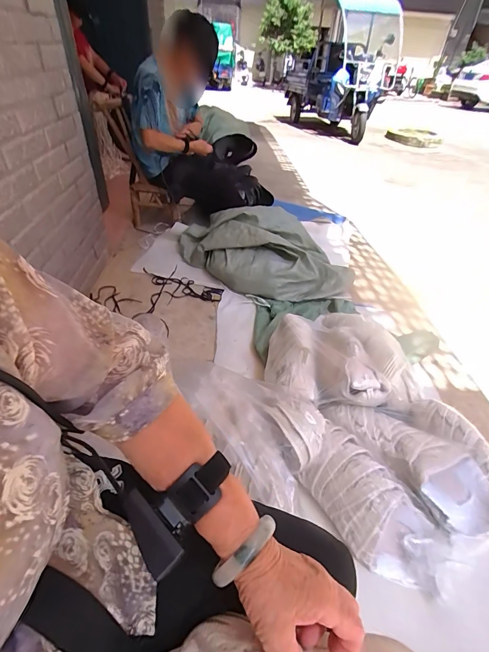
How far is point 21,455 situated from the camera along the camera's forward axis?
188 mm

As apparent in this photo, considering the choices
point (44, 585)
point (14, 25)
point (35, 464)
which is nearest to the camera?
point (35, 464)

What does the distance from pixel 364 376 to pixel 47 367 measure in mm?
787

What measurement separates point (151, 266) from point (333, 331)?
99.5 cm

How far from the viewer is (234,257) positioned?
4.718 ft

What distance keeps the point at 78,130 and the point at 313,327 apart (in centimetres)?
115.4

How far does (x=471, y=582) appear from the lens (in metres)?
0.710

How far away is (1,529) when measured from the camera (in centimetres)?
16.8

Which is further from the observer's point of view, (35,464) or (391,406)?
(391,406)

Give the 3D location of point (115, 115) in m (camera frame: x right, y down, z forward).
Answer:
(-0.663, -1.086, 1.676)

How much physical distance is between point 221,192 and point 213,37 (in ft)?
2.095

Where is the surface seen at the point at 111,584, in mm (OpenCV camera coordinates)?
(-116, 225, 283)

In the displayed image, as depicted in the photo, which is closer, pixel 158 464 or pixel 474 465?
pixel 158 464

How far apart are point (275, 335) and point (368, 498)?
1.761ft

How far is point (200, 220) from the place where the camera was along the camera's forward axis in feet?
6.292

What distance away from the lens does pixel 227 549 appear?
0.261 m

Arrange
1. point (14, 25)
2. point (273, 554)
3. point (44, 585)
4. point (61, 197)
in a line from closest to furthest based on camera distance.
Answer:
point (44, 585) → point (273, 554) → point (14, 25) → point (61, 197)

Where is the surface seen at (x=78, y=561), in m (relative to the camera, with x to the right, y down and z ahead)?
(-0.132, 0.187, 0.259)

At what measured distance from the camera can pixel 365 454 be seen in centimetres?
75.5

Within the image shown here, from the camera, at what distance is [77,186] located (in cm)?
123.1

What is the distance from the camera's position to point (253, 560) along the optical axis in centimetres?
25.6

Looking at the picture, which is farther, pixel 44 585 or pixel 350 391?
pixel 350 391

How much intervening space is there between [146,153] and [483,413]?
1.840 m
